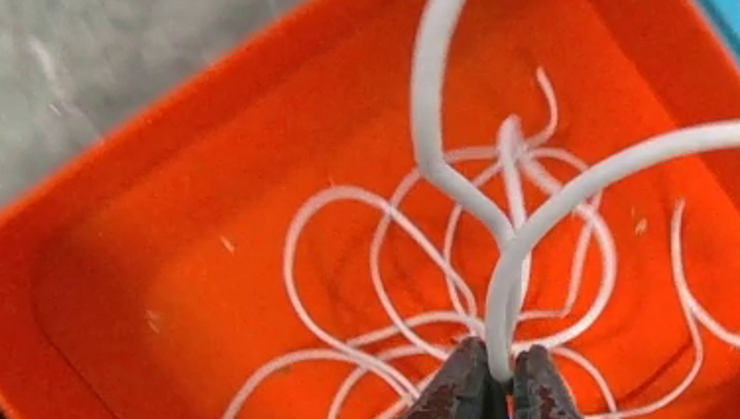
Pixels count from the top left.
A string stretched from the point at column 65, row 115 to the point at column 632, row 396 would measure 18.4 cm.
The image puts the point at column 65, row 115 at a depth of 26.0 cm.
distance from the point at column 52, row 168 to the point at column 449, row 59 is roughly 11.6 cm
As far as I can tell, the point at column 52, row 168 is 25.9 cm from the camera.
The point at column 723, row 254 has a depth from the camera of 25.4 cm.
